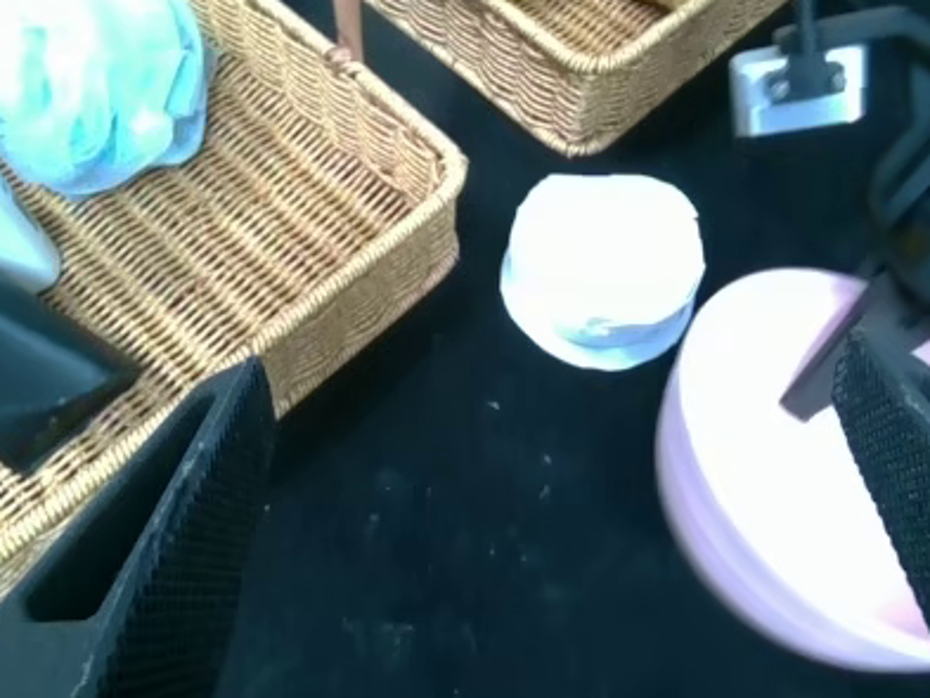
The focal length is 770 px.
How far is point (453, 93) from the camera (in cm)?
45.3
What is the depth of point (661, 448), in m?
0.323
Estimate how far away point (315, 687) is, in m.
0.316
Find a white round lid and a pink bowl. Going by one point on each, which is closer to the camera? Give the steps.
White round lid: at (604, 263), depth ≈ 37.0 cm
Pink bowl: at (817, 495), depth ≈ 31.3 cm
Comparison: 31.3 < 37.0
Answer: pink bowl
